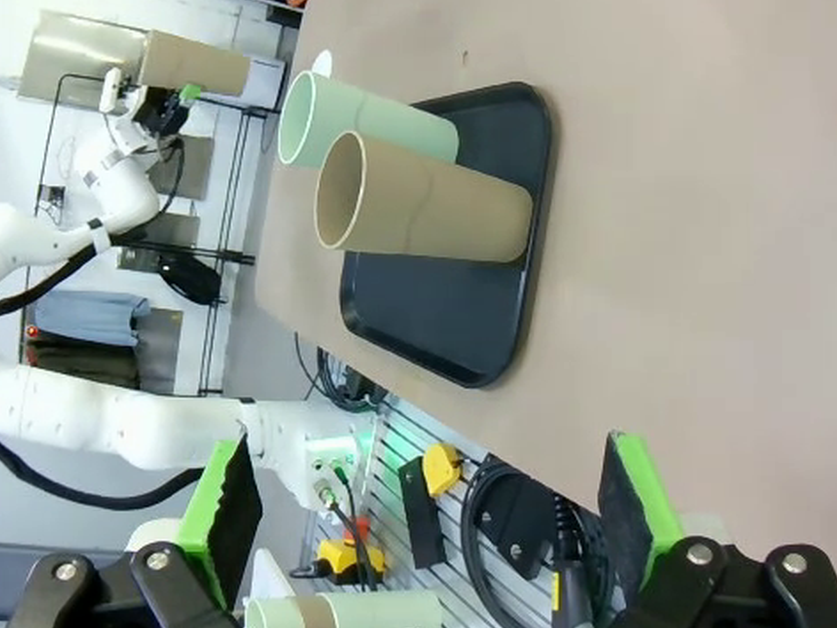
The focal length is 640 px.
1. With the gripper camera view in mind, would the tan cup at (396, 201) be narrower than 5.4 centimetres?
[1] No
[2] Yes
1
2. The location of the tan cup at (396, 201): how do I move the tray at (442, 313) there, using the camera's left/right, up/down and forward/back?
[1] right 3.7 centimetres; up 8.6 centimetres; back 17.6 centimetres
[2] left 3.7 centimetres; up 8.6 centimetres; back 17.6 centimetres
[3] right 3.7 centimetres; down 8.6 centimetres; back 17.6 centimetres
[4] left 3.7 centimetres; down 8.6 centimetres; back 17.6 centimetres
2
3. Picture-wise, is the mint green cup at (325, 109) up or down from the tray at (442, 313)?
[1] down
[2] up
2
